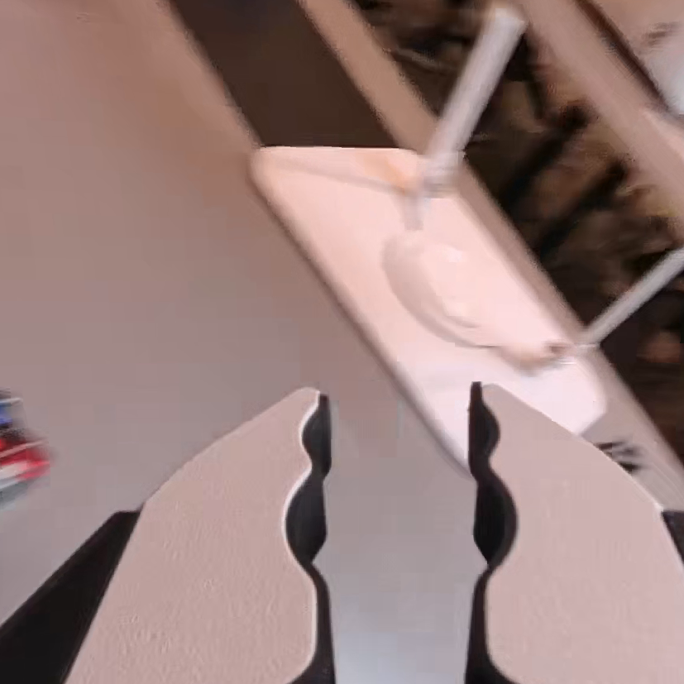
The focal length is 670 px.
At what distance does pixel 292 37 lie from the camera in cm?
50.7

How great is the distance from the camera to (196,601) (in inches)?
3.07

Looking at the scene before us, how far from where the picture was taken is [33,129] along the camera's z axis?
12.47 inches

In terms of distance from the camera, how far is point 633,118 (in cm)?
25.9

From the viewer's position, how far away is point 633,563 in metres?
0.078

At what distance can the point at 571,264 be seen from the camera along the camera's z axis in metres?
2.317

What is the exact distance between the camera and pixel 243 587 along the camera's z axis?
80mm
